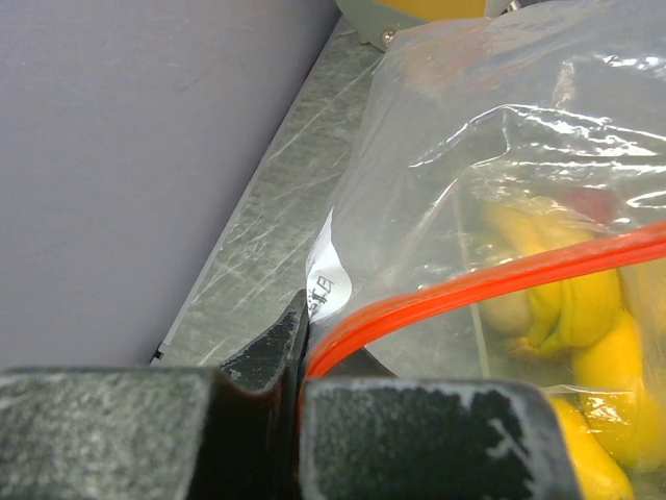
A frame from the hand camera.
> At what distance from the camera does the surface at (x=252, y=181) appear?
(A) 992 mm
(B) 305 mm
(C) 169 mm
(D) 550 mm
(D)
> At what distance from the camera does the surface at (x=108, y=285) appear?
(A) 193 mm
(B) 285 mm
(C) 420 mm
(C)
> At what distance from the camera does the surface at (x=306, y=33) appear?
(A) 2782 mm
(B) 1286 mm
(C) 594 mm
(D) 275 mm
(C)
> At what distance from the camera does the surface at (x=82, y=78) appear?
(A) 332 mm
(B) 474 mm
(A)
